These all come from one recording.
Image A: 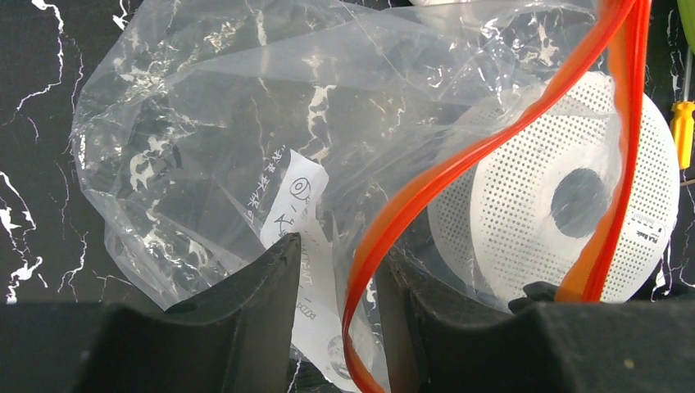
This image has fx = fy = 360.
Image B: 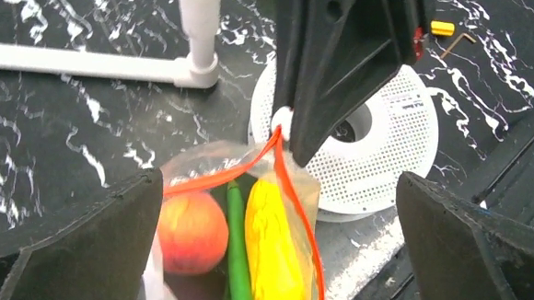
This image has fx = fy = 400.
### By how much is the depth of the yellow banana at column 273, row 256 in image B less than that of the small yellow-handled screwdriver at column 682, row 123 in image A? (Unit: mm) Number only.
59

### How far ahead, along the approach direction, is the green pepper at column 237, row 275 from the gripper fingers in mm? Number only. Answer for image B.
26

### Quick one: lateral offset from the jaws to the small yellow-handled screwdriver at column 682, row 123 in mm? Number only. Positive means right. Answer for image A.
+352

